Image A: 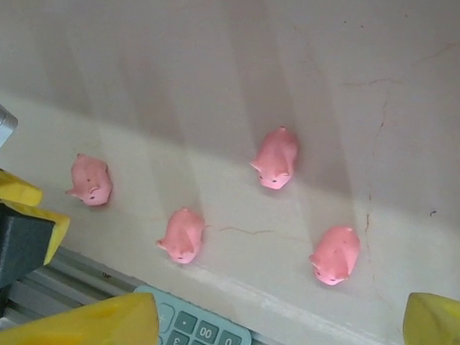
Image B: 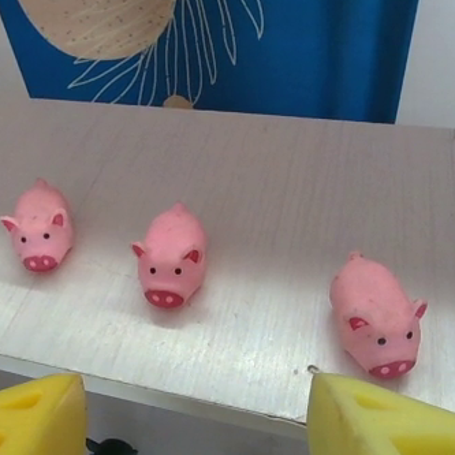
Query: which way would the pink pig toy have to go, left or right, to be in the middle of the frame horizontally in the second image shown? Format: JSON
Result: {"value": "left"}
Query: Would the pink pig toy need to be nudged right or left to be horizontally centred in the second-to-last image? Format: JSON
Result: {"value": "left"}
